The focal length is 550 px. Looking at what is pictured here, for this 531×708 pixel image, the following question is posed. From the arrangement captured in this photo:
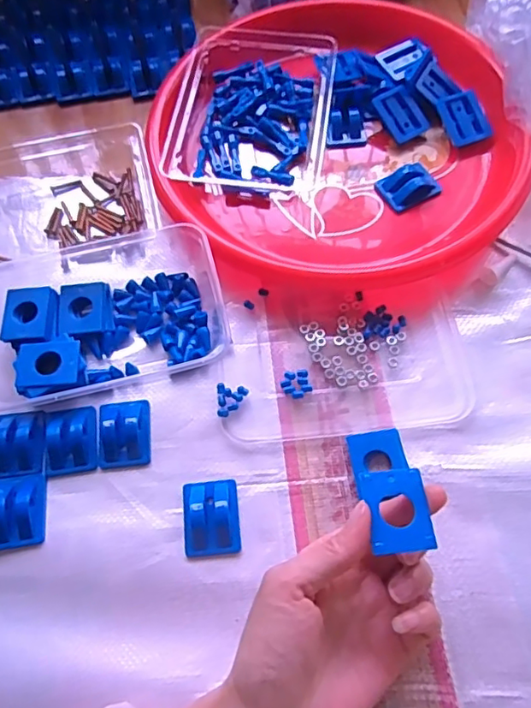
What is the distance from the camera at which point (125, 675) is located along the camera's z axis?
1.003 feet

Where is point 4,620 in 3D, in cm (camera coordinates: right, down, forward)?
(-15.2, 15.5, 31.9)

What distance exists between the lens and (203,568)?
33.0 cm

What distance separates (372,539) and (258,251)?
23.8 centimetres

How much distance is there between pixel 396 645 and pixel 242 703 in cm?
8.8

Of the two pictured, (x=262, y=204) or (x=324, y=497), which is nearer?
(x=324, y=497)

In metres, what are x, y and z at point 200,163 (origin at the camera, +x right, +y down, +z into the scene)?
(-0.054, -0.158, 0.457)

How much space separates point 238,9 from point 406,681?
562 mm

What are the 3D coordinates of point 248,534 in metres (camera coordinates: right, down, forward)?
(-0.011, 0.111, 0.340)

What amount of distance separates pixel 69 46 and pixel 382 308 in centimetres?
40.3

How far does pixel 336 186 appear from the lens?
448 millimetres

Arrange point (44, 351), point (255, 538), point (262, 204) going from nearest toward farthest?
point (255, 538) → point (44, 351) → point (262, 204)

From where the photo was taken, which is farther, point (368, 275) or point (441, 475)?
point (368, 275)

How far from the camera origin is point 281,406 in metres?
0.374

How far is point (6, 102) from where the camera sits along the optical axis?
51.7cm

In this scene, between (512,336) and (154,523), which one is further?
(512,336)

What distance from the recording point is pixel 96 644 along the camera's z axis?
31.2 centimetres

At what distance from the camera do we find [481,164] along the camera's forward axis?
44.7cm

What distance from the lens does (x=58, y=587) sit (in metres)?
0.326

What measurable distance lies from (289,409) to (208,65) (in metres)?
0.320

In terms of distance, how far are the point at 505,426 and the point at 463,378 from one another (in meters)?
0.040

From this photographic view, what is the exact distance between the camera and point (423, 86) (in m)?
0.471

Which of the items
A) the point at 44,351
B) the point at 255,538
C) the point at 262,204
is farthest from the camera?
the point at 262,204
